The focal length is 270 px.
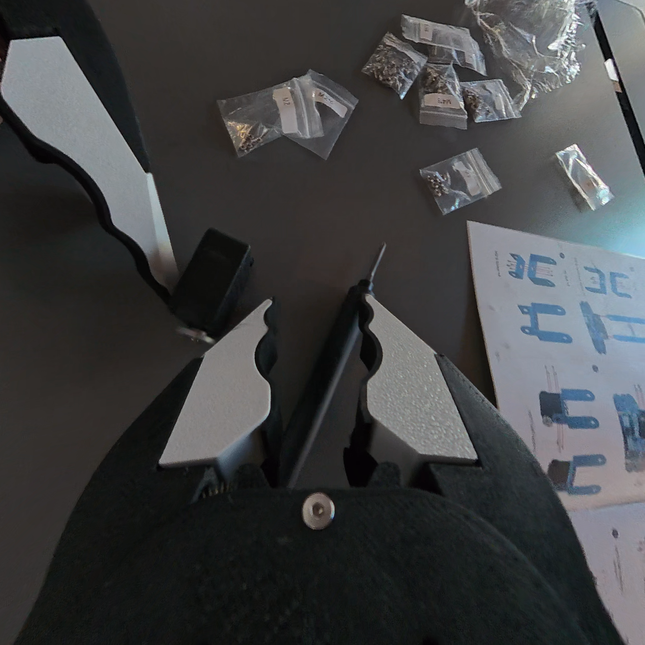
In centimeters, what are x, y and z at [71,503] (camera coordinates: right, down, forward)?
(-11.0, 7.9, 11.9)

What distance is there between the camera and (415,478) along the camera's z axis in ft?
0.214

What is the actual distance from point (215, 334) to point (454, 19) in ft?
1.180

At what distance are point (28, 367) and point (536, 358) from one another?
295mm

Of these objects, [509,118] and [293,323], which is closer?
[293,323]

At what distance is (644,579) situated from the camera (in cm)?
18.3

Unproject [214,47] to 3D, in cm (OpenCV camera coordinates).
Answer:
(-7.3, -18.6, 18.2)

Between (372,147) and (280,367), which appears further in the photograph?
(372,147)

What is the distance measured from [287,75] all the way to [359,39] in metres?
0.079

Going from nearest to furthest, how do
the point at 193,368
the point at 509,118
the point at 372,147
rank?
the point at 193,368
the point at 372,147
the point at 509,118

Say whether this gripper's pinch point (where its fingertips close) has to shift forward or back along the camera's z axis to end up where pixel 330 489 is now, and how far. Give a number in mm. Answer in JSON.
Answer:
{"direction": "back", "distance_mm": 100}

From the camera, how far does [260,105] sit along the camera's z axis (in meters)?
0.177

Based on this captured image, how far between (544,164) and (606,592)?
1.075 ft

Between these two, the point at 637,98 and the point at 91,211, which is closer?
the point at 91,211

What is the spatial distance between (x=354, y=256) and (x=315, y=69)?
14.8 centimetres

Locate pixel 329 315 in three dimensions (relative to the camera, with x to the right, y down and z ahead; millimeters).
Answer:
(4, -4, 167)

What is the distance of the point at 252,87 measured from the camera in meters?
0.184

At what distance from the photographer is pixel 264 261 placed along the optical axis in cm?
16.3

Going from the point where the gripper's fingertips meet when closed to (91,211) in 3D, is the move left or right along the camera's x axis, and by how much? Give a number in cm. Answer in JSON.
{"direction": "left", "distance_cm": 12.1}

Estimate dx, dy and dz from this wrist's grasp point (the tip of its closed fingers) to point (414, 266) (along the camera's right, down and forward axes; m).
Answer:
(0.066, -0.026, 0.036)

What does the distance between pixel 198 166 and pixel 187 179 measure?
0.037ft

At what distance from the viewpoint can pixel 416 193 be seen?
0.666 feet

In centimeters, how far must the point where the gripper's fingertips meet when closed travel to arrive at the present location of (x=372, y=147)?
13.2

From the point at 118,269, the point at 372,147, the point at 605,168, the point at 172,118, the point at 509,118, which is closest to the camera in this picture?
the point at 118,269

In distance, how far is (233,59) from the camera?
0.184 m

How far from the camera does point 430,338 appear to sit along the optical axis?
182 millimetres

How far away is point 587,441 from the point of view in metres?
0.182
